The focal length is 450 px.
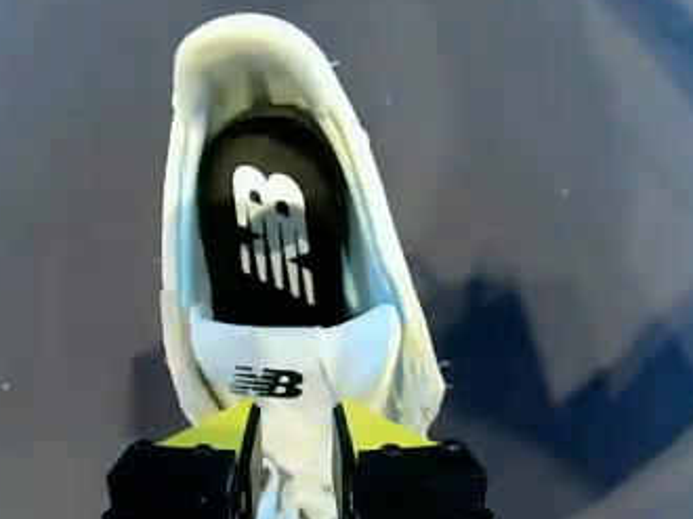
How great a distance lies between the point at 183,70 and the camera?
4.41 inches

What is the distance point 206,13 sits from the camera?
0.227m

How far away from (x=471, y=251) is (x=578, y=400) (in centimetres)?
11.6

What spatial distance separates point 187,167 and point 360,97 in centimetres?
12.5

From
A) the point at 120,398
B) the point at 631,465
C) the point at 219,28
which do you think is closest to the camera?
the point at 219,28

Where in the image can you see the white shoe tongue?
[286, 385]

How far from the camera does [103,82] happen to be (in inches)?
8.60

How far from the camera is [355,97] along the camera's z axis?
231mm

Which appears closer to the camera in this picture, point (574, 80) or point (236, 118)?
point (236, 118)

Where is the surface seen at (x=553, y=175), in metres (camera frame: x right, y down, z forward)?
(0.123, -0.047, 0.239)

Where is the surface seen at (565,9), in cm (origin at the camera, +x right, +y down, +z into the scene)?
(16.1, -17.1, 25.0)

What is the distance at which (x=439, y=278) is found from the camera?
229 mm

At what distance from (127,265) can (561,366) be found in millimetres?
249

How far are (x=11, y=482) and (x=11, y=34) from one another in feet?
1.003

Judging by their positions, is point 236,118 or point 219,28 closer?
point 219,28

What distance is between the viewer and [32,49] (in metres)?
0.215

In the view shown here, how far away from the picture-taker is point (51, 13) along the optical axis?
21.7cm

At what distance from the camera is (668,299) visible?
9.56 inches
